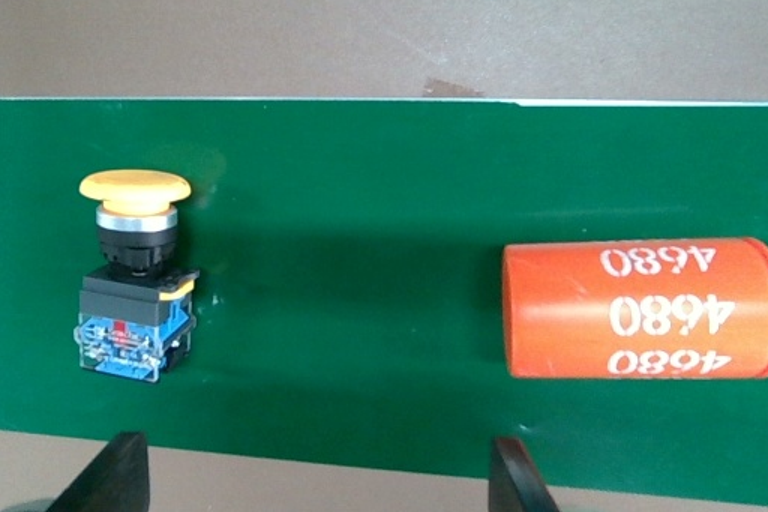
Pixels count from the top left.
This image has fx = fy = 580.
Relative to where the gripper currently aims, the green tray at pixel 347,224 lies 0.6 cm right and 5.8 cm up.
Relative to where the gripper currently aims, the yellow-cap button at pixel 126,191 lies 7.4 cm left and 7.1 cm up.
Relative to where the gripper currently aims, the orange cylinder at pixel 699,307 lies 11.5 cm right and 3.7 cm up.
